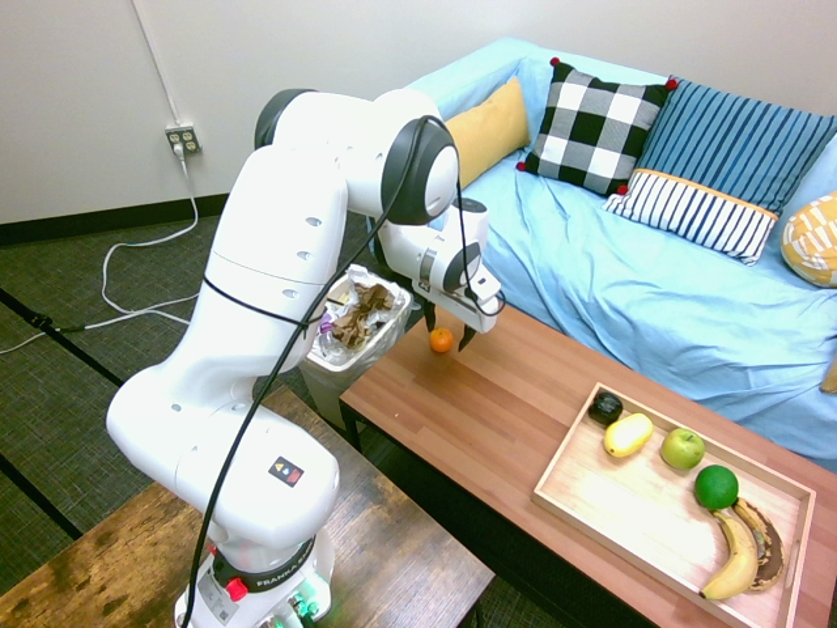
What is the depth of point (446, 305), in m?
1.084
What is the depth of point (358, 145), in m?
0.498
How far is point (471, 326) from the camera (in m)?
1.072
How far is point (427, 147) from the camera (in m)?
0.486
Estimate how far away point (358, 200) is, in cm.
52.6
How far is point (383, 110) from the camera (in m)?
0.517
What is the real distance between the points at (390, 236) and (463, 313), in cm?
26.8
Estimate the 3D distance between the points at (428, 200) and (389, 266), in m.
0.439
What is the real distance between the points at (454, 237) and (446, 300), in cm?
21.1
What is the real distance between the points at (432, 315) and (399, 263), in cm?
25.7
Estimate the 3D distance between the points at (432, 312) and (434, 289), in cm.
7.0
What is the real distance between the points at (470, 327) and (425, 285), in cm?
12.9
